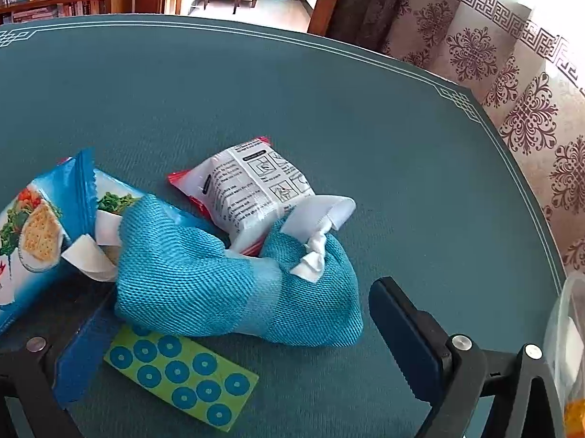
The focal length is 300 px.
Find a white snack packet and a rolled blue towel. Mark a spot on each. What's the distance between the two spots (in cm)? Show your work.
White snack packet: at (257, 194), depth: about 14.3 cm
Rolled blue towel: at (234, 285), depth: about 9.8 cm
Offset across the image: about 3.3 cm
Depth offset = 14.3 - 9.8 = 4.5 cm
Distance = sqrt(offset across the image^2 + depth offset^2) = sqrt(3.3^2 + 4.5^2) = 5.6 cm
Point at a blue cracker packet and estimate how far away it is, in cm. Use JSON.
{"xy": [18, 256], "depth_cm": 9.3}
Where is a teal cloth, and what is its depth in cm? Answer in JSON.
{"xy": [185, 281], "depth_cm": 9.1}
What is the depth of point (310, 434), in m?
0.102
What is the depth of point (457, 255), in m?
0.179
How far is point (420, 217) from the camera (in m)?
0.192
